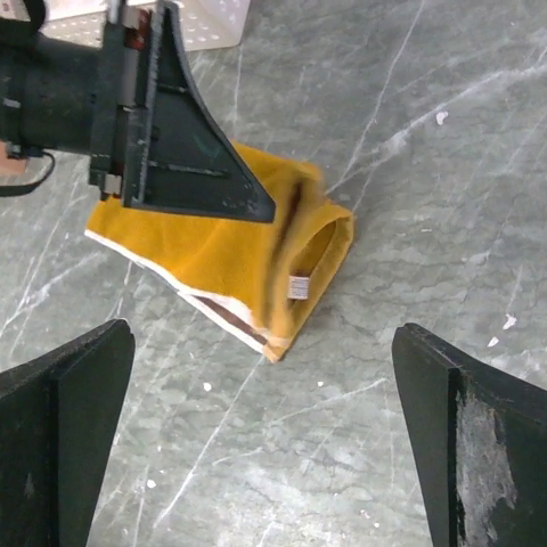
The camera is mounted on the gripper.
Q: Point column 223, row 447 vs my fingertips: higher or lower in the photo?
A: Lower.
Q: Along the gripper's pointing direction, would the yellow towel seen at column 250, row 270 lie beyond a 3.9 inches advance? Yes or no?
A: Yes.
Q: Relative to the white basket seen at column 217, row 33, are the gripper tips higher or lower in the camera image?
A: Lower.
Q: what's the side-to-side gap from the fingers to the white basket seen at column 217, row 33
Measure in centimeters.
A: 5.2 centimeters left.
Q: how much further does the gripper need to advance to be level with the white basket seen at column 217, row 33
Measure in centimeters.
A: 35.5 centimeters.
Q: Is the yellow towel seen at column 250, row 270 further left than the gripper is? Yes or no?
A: Yes.
